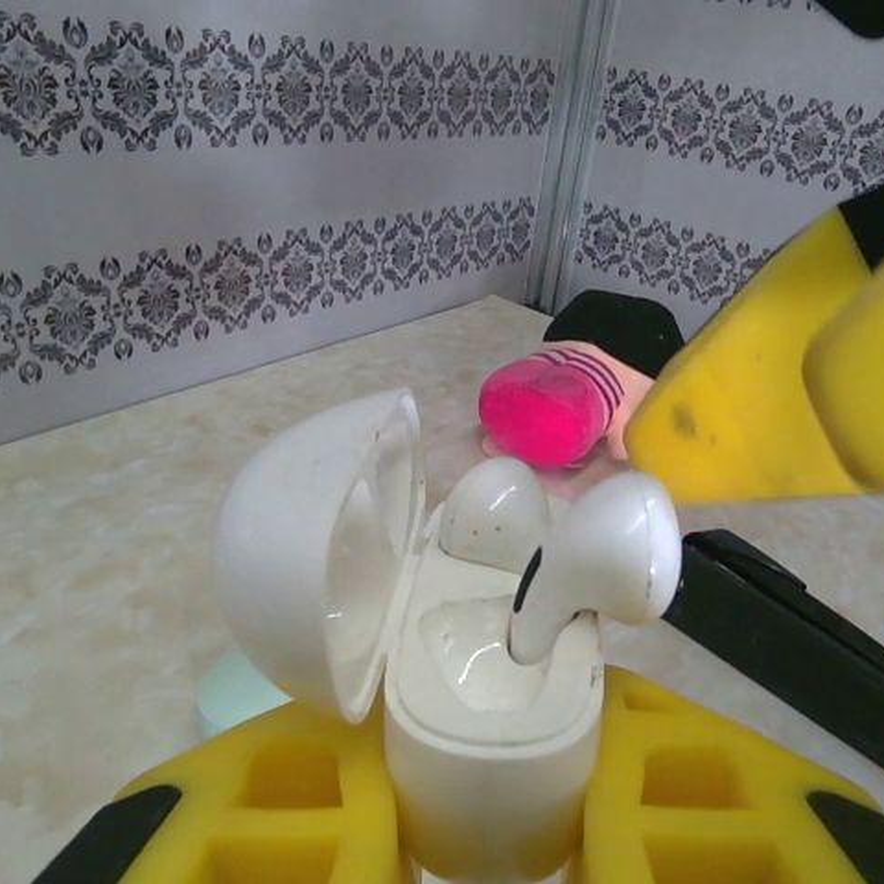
From the camera's viewpoint, the farther of the whitish earbud @ (x=610, y=560) and the pink toy @ (x=573, y=395) is the pink toy.
The camera is separated from the lid @ (x=323, y=511) by 2.5 inches.
Measured along its longest side, the lid @ (x=323, y=511) is about 1.2 inches.
